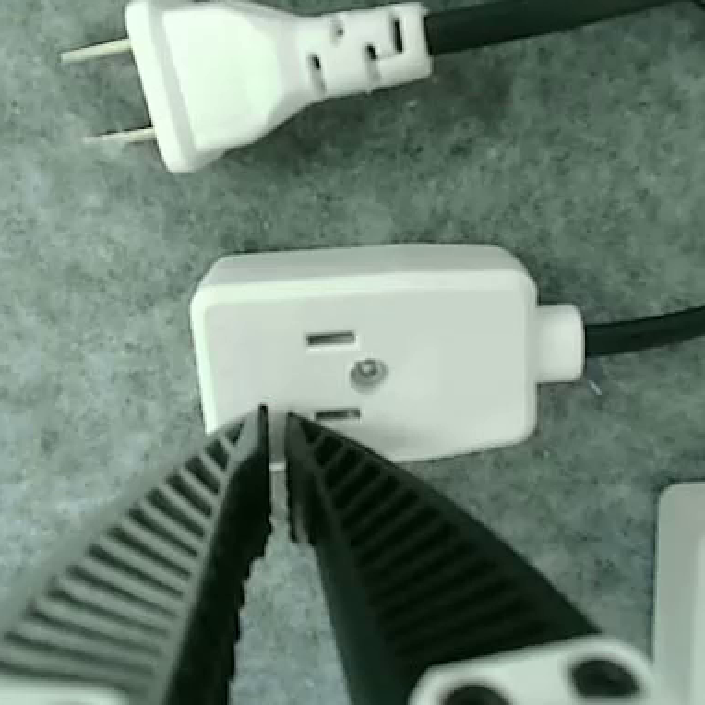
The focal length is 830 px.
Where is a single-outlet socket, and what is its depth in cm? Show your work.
Position in the image: (386, 347)
Opposite edges: (194, 352), (585, 352)
Size in the image = 585 - 194 = 391 px
Actual size ~ 5.8 cm
Distance from the camera = focal length * actual size / size in the image = 830 * 5.8 / 391 = 12.3 cm
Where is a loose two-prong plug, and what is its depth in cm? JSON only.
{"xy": [257, 58], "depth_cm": 10.9}
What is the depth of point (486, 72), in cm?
12.9
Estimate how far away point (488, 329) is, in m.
0.119
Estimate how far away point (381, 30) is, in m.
0.105
